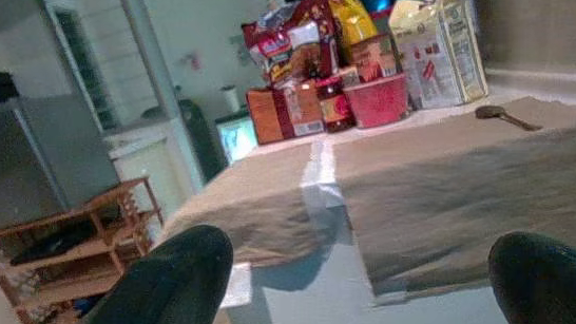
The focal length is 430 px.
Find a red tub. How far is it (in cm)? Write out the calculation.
Position in the image: (379, 101)
Endpoints: (352, 109), (406, 94)
Apparent span = sqrt((406 - 352)^2 + (109 - 94)^2) = 56 px
Actual span: about 10.5 cm
Depth = focal length * actual span / apparent span = 430 * 10.5 / 56 = 80.6 cm
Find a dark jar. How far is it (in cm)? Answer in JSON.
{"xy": [328, 101], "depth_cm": 86.0}
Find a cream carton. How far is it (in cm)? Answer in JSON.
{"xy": [442, 38], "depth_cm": 76.2}
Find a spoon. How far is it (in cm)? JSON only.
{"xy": [502, 116], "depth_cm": 60.5}
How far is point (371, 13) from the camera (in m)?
0.93
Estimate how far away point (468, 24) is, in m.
0.78
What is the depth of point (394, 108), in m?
0.80
